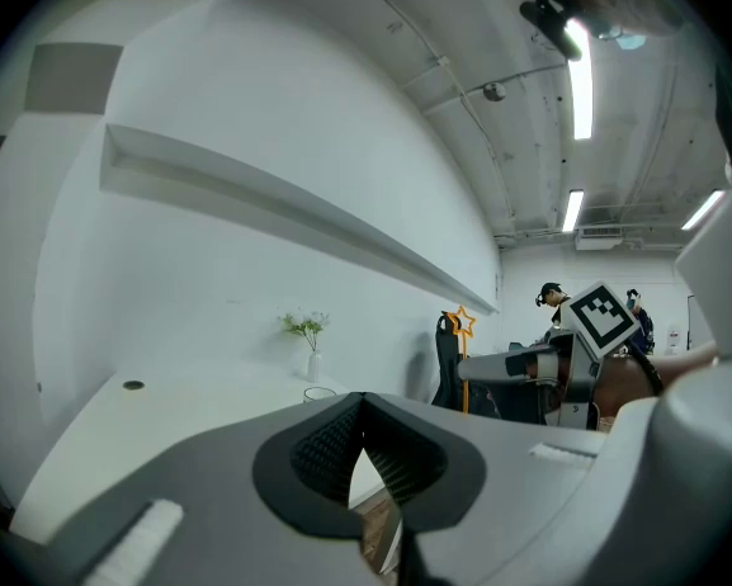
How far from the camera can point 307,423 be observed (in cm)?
7.1

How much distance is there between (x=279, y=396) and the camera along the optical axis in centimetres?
53.0

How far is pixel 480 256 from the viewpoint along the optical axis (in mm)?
2487

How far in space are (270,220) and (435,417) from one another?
2.681 feet

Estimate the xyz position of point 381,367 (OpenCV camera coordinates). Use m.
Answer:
(0.097, 0.466, 1.149)

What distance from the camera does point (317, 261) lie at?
2.781 feet

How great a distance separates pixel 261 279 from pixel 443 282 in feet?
5.345

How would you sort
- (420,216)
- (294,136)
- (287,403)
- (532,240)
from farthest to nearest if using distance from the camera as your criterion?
(532,240), (420,216), (294,136), (287,403)

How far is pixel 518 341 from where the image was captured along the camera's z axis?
3648 mm

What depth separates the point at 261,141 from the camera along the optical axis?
0.502m

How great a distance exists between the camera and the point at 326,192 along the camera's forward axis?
0.695 m

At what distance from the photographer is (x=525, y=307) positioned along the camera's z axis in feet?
12.030

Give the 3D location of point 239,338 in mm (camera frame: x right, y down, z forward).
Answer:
(-455, 161, 600)

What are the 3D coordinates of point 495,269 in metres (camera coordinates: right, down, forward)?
(2.645, -0.491, 3.501)

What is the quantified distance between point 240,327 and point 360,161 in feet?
2.990

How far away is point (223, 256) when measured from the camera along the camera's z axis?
0.569m

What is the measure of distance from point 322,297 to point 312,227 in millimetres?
324

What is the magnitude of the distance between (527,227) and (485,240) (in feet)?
5.397

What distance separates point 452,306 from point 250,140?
7.080ft

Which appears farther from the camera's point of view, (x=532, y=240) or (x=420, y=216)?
(x=532, y=240)

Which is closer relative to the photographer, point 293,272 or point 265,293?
point 265,293

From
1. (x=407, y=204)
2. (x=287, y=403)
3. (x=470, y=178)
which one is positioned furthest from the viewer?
(x=470, y=178)

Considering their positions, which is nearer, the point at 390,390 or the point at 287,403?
the point at 287,403
